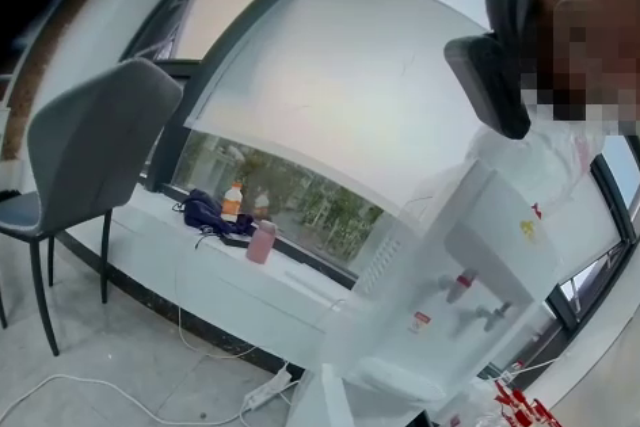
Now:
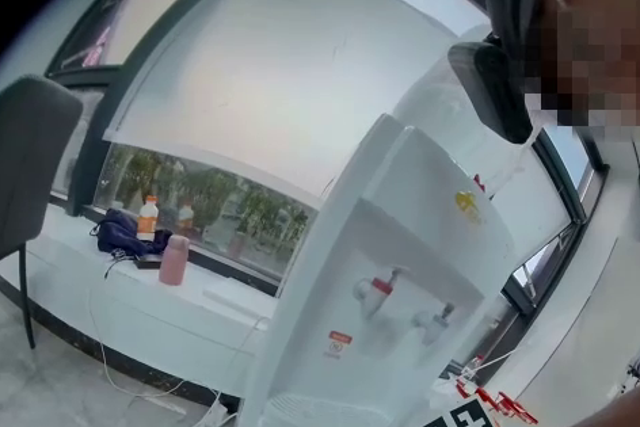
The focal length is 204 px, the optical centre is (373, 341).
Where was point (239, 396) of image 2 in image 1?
[303, 367]
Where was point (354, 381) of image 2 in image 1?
[424, 356]
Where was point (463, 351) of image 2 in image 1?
[503, 356]
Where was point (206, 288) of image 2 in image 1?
[288, 269]
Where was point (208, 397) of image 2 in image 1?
[274, 365]
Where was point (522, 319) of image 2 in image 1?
[565, 332]
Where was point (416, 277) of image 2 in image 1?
[485, 279]
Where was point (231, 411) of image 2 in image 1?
[294, 379]
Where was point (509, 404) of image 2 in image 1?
[542, 411]
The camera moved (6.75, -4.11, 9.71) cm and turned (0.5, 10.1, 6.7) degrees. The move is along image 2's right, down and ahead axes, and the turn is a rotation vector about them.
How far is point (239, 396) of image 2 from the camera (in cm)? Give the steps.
Same point in image 1: (303, 367)
Lens distortion: too large to triangulate
Depth ~ 61.5 cm
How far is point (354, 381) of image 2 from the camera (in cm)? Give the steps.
Same point in image 1: (424, 356)
Lens distortion: small
Corrected for the turn = (424, 356) rotated by (-0.5, -10.1, -6.7) degrees = (389, 354)
Shift in x = 389 - 354 = 35 px
Pixels from centre = 389 - 373 = 16 px
Depth = (focal length * move right - pixels from centre * move ahead) / shift = (204 * 6.75 - 16 * 9.71) / 35 = (1377 - 155.36) / 35 = 1221.64 / 35 = 34.9 cm
